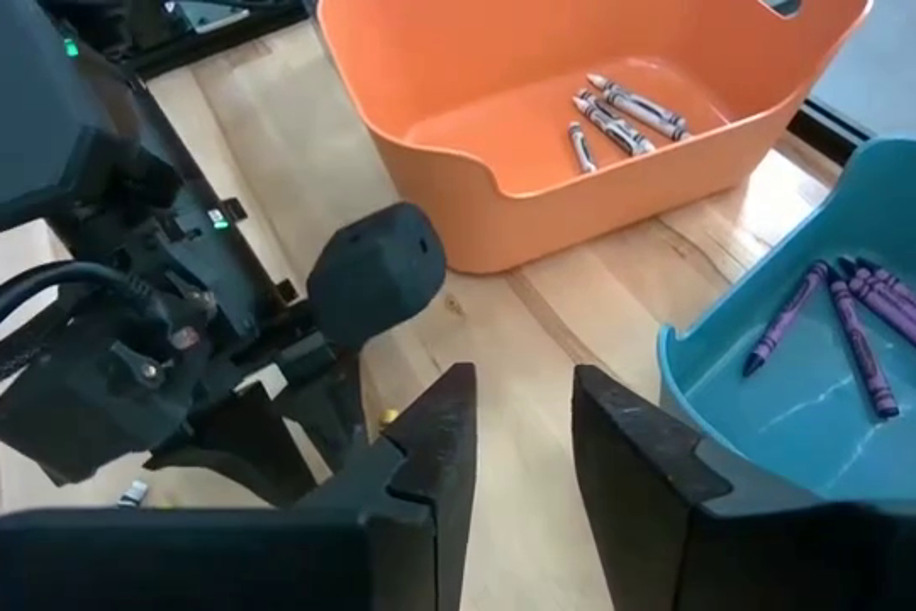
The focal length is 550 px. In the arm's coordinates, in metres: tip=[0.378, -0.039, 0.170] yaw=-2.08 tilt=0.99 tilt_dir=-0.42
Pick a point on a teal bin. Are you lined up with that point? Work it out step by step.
Teal bin: pixel (787, 416)
Where the gripper would land, going straight down: (552, 567)
Error right in the picture ≈ 0.123 m
Error up in the picture ≈ 0.067 m
Picture right, in the arm's axes = (cos(yaw), sin(yaw)) = (cos(-2.08), sin(-2.08)) = (-0.487, -0.873)
Picture up, in the arm's axes = (-sin(yaw), cos(yaw)) = (0.873, -0.487)
Move = error right * picture right + error up * picture up = 0.123 * (-0.487, -0.873) + 0.067 * (0.873, -0.487) = (-0.001, -0.140) m
Goal = tip + move = (0.378, -0.039) + (-0.001, -0.140) = (0.377, -0.179) m
Distance to move = sqrt((-0.001)^2 + (-0.140)^2) = 0.140 m
Lined up (within 0.02 m)? 0.140 >= 0.02, so no
